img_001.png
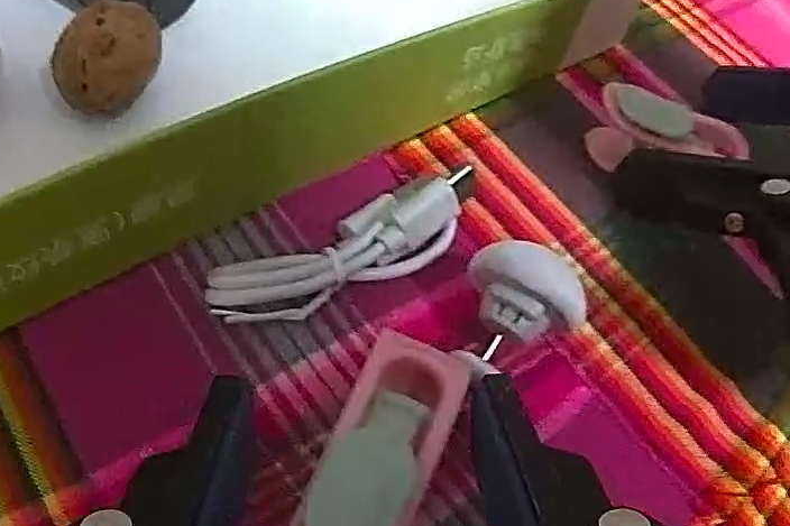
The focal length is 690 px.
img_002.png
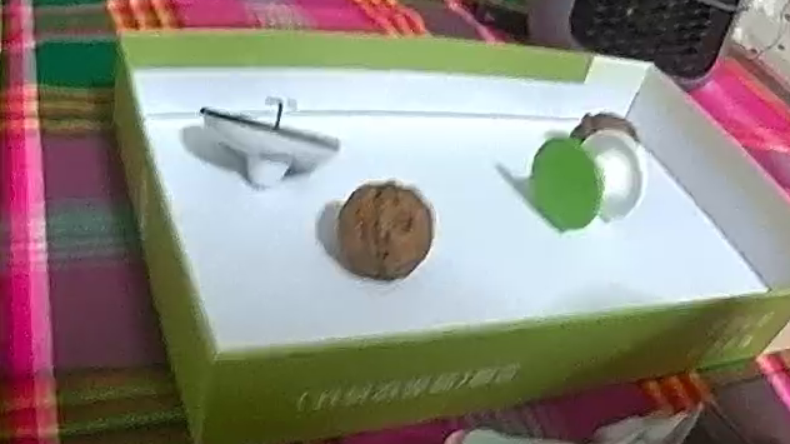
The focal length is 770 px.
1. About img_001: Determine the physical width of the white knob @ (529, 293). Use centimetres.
About 2.0 centimeters.
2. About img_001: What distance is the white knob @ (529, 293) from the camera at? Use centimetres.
The white knob @ (529, 293) sits about 12.8 centimeters away.
